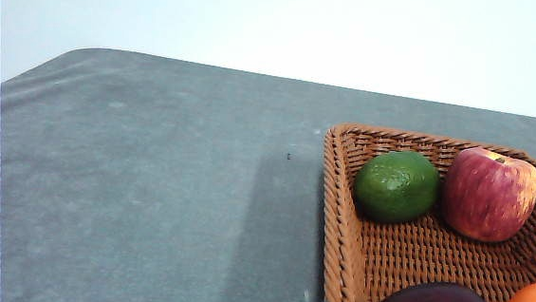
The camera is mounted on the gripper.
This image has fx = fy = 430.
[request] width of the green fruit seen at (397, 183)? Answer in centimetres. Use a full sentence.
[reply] In reality, the green fruit seen at (397, 183) is 7.0 centimetres wide.
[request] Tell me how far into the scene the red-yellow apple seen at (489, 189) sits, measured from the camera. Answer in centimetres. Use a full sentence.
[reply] From the lens, the red-yellow apple seen at (489, 189) is about 32.5 centimetres away.
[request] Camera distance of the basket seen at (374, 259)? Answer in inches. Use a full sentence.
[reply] The estimated depth of the basket seen at (374, 259) from the camera is 12.6 inches.
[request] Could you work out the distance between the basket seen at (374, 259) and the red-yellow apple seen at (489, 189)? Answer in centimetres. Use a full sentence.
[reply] The red-yellow apple seen at (489, 189) lies at a distance from the basket seen at (374, 259) of about 10.2 centimetres.
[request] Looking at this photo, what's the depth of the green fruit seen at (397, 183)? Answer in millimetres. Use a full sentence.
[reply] Measured from the camera, the green fruit seen at (397, 183) is 333 millimetres away.
